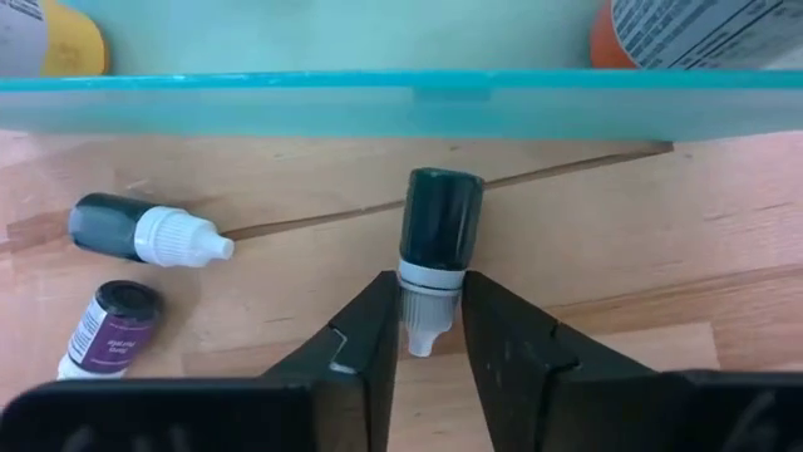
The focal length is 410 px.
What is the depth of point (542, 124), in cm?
8.9
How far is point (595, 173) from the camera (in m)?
0.106
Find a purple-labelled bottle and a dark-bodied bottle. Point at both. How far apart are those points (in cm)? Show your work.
Purple-labelled bottle: at (108, 329), depth ≈ 11.8 cm
Dark-bodied bottle: at (438, 245), depth ≈ 9.8 cm
Offset in the image plane ≈ 9.8 cm
Depth offset = 11.8 - 9.8 = 2.0 cm
Distance = √(offset in the image plane² + depth offset²) = √(9.8² + 2.0²) = 10.0 cm
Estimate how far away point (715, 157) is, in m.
0.100
